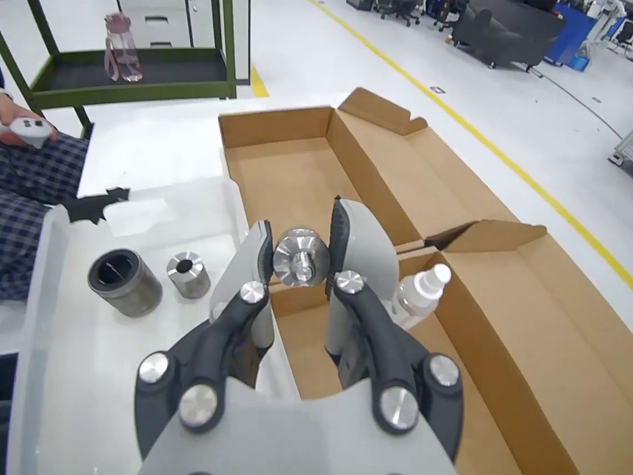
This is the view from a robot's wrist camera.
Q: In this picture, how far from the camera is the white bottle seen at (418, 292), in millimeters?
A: 235
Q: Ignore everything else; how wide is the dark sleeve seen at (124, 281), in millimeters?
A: 53
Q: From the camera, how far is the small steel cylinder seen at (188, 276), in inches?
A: 11.6
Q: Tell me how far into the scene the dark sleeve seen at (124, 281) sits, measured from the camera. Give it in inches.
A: 10.3
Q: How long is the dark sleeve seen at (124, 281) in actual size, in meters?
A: 0.082
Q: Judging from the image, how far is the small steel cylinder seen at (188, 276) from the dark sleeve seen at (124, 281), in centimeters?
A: 5.9
